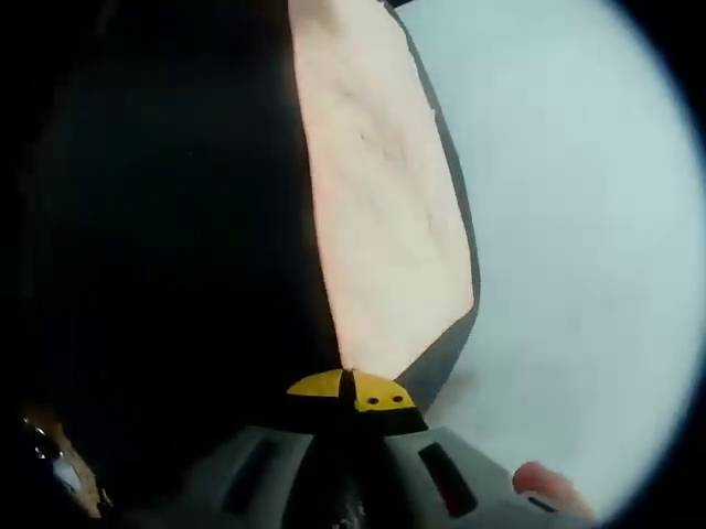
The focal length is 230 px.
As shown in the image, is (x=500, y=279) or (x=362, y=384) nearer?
(x=362, y=384)

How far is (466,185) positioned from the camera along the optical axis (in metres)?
0.558

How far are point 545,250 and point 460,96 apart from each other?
50.4cm

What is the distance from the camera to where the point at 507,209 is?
49.2 cm

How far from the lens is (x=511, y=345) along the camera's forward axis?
1.645ft

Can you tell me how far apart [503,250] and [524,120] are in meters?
0.377

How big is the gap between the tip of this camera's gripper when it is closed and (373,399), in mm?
46

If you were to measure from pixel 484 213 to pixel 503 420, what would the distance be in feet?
2.088

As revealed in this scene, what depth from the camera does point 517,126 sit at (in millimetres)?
427

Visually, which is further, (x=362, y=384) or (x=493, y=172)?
(x=493, y=172)

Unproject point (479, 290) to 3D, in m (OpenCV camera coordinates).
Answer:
(0.332, 0.068, 0.546)

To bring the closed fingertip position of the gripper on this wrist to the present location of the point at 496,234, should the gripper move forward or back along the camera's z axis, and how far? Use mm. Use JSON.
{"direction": "forward", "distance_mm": 392}

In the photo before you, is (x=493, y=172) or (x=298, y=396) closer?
(x=298, y=396)

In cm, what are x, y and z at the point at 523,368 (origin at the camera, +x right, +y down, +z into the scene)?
(47.4, 29.0, 47.1)

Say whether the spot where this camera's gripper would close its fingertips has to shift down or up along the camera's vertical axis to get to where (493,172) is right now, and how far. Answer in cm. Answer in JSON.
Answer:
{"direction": "up", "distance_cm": 29.9}

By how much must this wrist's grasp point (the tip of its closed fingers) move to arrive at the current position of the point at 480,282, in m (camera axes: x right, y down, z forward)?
(0.326, -0.007, 0.422)

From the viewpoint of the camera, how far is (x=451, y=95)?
52.8 cm

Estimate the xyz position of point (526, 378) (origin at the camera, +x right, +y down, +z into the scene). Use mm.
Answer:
(489, 322, 461)

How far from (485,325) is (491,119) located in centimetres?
58.0

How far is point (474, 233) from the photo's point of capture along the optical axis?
559 millimetres

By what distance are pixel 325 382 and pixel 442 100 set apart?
30.65 inches

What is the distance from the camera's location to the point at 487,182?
0.519 m

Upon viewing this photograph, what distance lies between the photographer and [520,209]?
18.52 inches

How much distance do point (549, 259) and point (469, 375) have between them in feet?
1.325

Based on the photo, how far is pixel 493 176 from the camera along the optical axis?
19.85 inches
